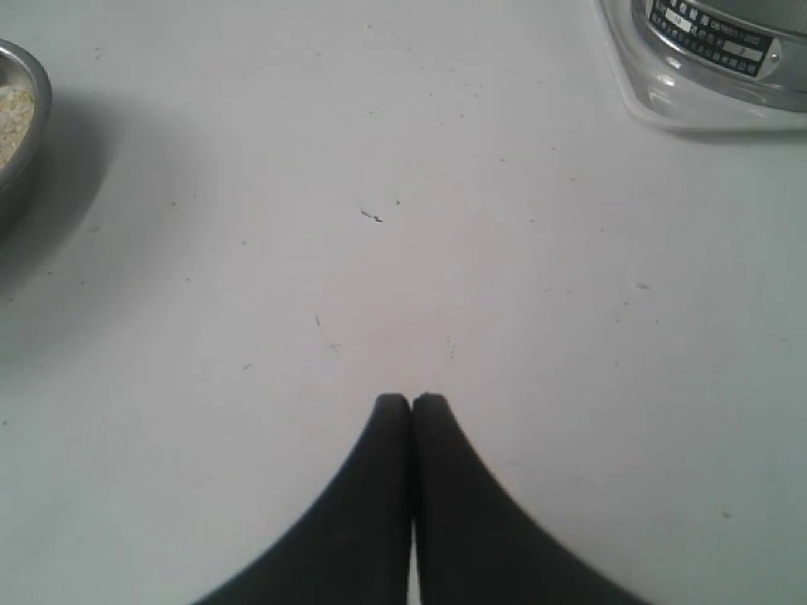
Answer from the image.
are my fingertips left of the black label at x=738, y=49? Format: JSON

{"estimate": true}

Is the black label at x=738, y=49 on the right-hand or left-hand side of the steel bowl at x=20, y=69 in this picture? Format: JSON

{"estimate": "right"}

